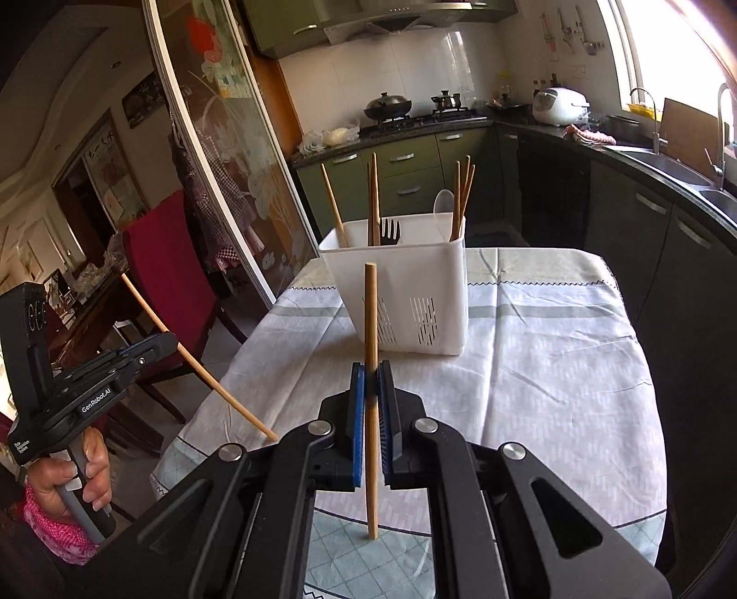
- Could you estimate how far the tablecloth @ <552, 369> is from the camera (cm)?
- From the viewpoint of this photo, the tablecloth @ <552, 369> is 26.9 cm away.
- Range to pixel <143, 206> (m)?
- Pixel <143, 206> sits 2.141 m from the camera.
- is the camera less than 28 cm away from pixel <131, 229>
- No.
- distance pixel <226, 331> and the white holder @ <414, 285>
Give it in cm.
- From pixel <226, 331> to the white holder @ <414, 285> it is 185.2 cm.
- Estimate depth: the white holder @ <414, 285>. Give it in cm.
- Relative to the camera, the white holder @ <414, 285> sits at a depth of 26.1 cm.
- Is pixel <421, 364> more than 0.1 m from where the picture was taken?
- Yes.
